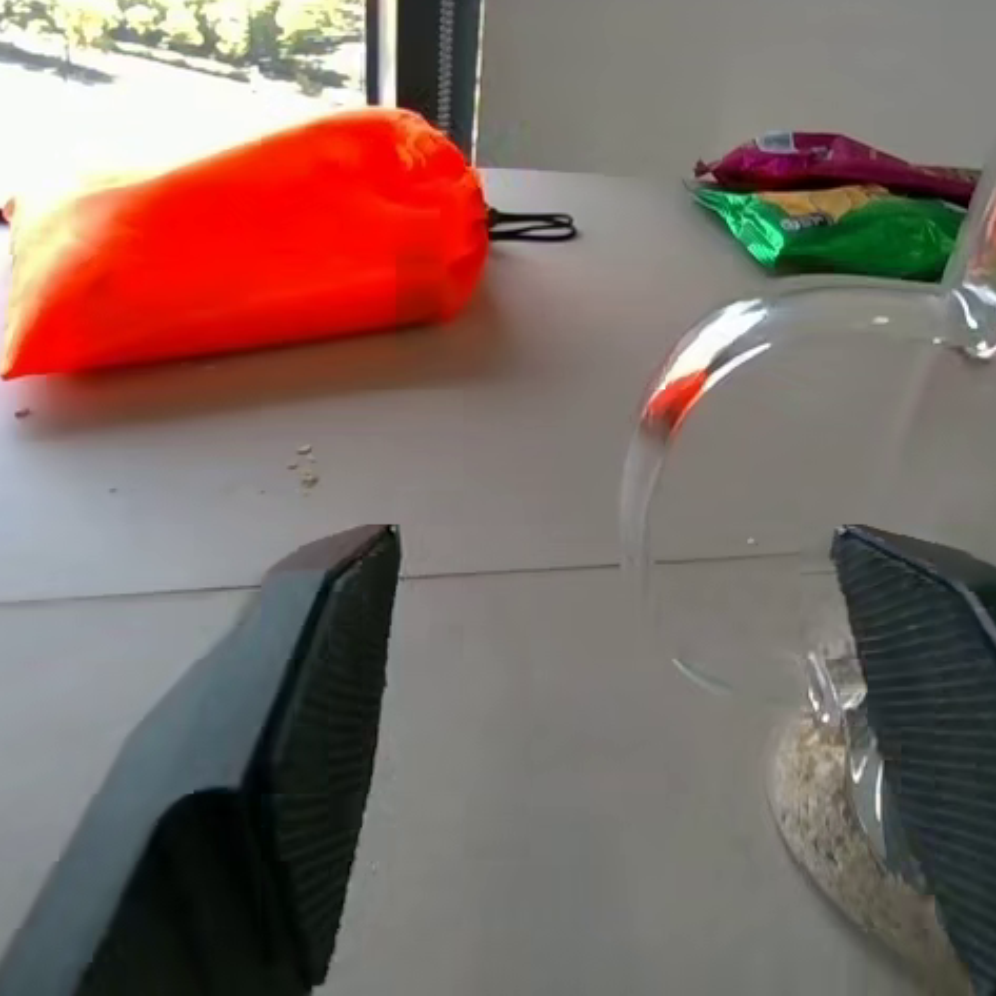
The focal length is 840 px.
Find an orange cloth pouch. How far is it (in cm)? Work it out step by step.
Position in the image: (342, 226)
Edge pixels: (12, 269), (486, 205)
Apparent size = sqrt((486 - 12)**2 + (269 - 205)**2) = 478 px
Physical size ~ 15.4 cm
Distance = focal length * physical size / apparent size = 840 * 15.4 / 478 = 27.1 cm
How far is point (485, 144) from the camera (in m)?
0.641
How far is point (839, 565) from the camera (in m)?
0.111
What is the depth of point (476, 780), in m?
0.134
